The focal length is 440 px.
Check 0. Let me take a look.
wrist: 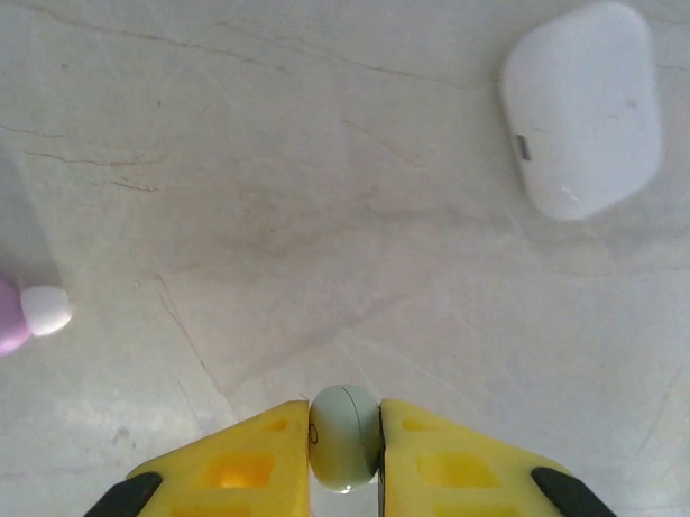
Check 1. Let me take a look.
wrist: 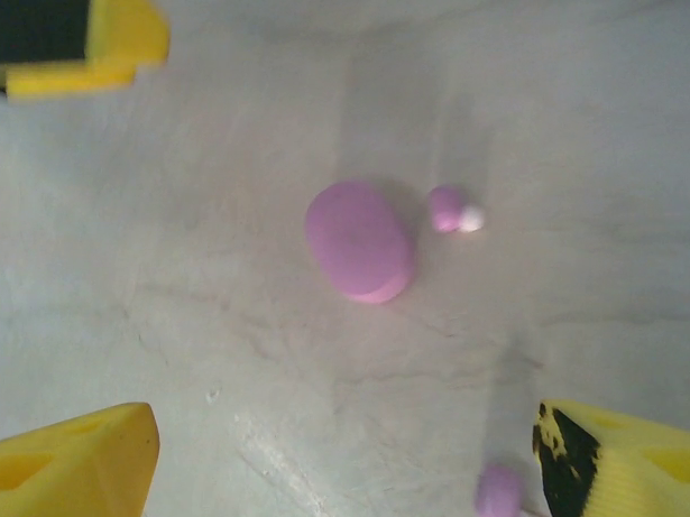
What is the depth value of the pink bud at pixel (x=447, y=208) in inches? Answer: approximately 7.8 inches
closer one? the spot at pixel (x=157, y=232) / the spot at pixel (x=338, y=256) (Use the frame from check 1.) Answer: the spot at pixel (x=338, y=256)
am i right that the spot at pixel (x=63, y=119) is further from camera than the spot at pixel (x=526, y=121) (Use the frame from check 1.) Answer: yes
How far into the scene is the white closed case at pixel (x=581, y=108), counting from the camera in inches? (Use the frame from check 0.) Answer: approximately 4.9 inches
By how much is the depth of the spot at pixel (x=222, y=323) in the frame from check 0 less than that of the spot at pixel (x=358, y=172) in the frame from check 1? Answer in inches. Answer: 4.3 inches
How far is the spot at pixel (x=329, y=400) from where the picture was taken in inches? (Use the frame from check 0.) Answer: approximately 3.4 inches
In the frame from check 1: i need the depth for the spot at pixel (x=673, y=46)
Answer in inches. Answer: approximately 7.5 inches
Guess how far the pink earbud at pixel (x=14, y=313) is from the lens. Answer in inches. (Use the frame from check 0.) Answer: approximately 4.0 inches
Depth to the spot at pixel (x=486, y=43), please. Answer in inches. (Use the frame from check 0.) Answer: approximately 5.2 inches
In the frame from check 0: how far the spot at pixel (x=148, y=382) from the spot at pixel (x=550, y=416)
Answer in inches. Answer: approximately 6.0 inches
